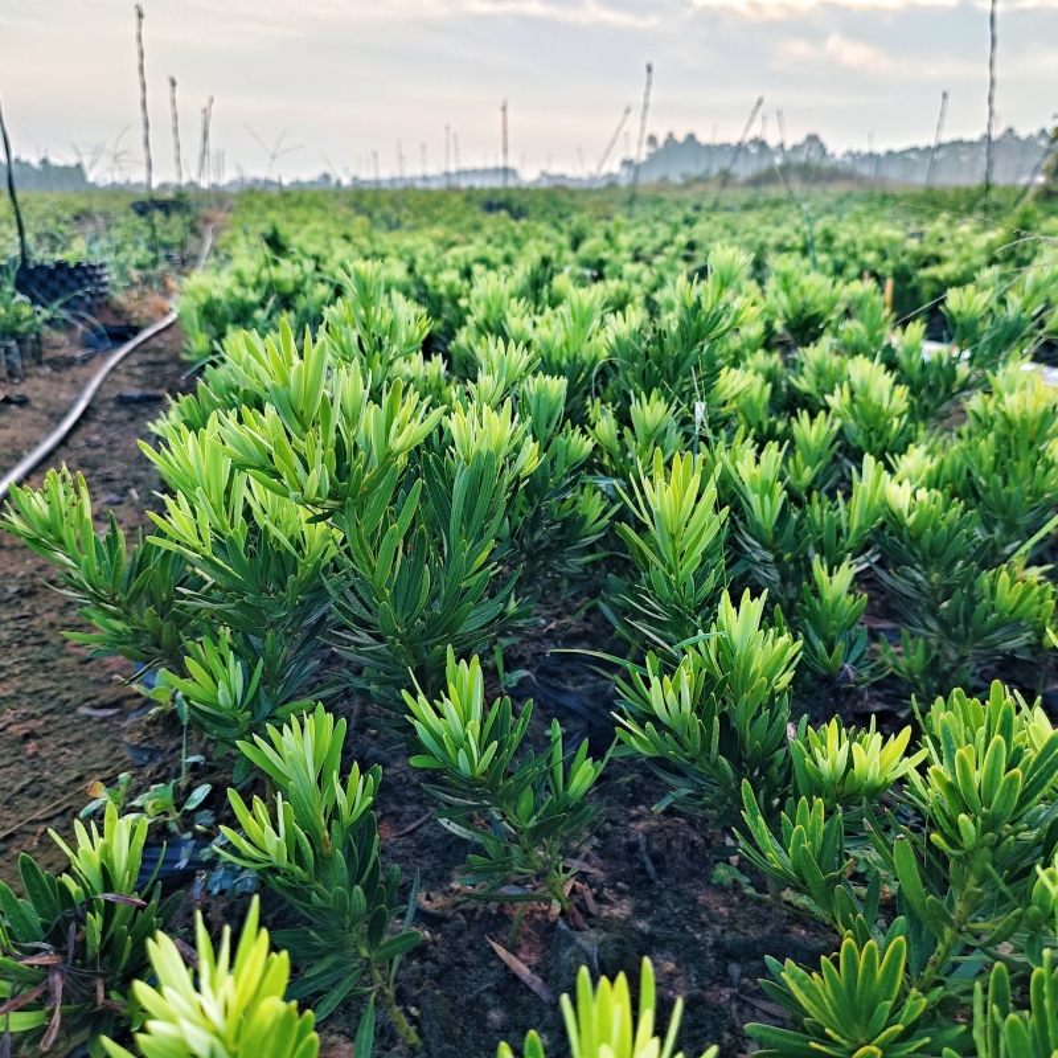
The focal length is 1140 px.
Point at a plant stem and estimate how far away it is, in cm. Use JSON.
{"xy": [950, 936], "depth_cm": 76.9}
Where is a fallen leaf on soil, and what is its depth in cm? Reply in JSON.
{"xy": [523, 972], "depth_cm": 96.8}
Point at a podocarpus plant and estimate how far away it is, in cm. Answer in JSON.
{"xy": [324, 864], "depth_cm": 81.0}
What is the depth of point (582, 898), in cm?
103.1
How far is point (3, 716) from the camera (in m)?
1.44
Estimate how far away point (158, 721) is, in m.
1.42
